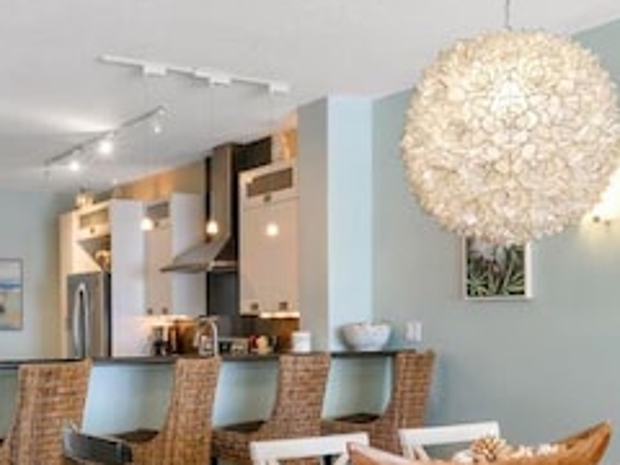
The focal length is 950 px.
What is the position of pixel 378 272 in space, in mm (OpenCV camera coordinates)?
(414, 259, 5981)

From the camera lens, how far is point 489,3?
424cm

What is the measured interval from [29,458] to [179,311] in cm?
383

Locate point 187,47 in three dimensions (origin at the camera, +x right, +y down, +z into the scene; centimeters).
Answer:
(-61, -89, 472)

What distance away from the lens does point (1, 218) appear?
9209 mm

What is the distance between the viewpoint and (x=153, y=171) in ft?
27.7

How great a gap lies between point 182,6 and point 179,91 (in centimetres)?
150

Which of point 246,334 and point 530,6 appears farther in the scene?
point 246,334

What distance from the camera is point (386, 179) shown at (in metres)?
5.94

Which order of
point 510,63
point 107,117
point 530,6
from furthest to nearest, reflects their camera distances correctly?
point 107,117
point 530,6
point 510,63

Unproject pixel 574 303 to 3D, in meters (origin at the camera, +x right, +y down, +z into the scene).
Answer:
(1.26, 0.35, 4.71)

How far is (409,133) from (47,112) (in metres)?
3.65

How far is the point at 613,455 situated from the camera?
4.46m

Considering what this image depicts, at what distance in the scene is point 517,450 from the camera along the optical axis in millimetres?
2527

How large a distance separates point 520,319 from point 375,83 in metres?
1.60

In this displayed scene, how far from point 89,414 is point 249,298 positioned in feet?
7.38

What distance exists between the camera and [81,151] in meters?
7.23

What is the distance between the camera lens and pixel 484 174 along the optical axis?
8.89 feet

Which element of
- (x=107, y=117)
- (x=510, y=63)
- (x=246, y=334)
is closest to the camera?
(x=510, y=63)

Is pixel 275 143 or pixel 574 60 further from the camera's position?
pixel 275 143

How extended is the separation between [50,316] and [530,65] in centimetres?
751

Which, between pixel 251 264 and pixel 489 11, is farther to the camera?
pixel 251 264

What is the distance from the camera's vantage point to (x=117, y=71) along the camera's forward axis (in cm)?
506
